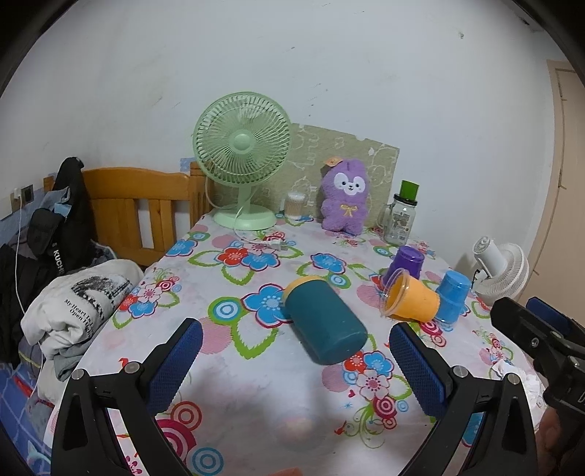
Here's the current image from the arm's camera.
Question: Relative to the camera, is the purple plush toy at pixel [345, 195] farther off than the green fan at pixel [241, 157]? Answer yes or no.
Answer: yes

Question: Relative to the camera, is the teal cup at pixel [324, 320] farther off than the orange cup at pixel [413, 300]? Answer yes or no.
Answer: no

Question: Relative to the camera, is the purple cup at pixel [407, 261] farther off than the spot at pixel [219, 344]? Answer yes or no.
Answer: yes

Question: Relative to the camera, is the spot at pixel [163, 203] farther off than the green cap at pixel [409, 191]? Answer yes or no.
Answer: yes

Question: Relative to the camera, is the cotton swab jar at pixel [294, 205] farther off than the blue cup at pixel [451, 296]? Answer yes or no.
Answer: yes

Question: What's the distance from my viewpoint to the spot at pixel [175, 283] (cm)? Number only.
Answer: 32.1

